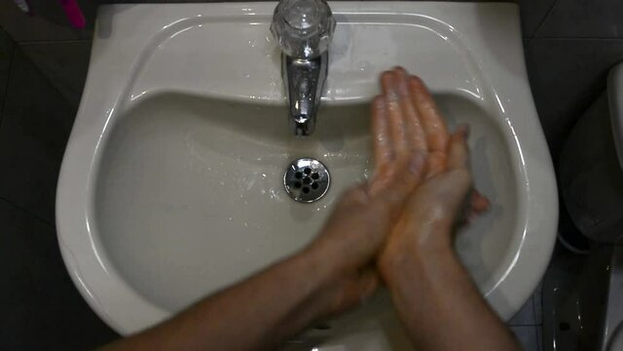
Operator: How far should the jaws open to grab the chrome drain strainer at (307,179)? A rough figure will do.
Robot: 0.06 m.
